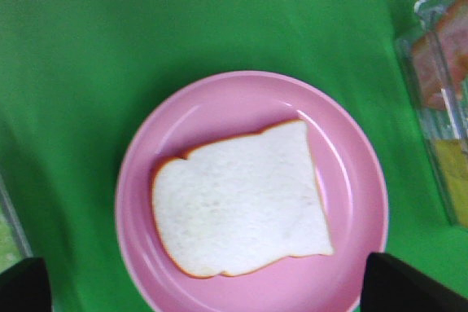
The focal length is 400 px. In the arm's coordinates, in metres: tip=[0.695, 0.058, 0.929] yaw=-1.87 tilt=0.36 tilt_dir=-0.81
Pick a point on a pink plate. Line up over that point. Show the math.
Pink plate: pixel (273, 309)
Where the gripper would land: (158, 208)
Gap right in the image ≈ 0.095 m
Gap up in the image ≈ -0.085 m
Image right, in the arm's axes = (cos(yaw), sin(yaw)) = (cos(-1.87), sin(-1.87)) = (-0.295, -0.956)
Image up, in the arm's axes = (-sin(yaw), cos(yaw)) = (0.956, -0.295)
Move = gap right × image right + gap up × image up = 0.095 × (-0.295, -0.956) + (-0.085) × (0.956, -0.295) = (-0.109, -0.066) m
New position = tip + move = (0.695, 0.058) + (-0.109, -0.066) = (0.586, -0.008) m
Distance to move = √((-0.109)² + (-0.066)²) = 0.127 m
Lined up before the move (within 0.02 m)? 0.127 ≥ 0.02, so no
